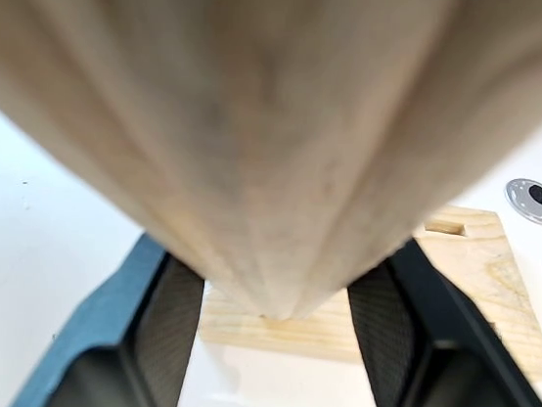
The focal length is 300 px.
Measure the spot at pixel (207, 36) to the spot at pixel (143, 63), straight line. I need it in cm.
Somewhere around 1.0cm.
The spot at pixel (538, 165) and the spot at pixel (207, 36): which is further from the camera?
Probably the spot at pixel (538, 165).
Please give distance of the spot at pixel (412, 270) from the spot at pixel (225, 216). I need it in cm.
Straight line: 4.2cm.
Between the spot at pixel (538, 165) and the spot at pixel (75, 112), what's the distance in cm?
Close to 44.8cm.
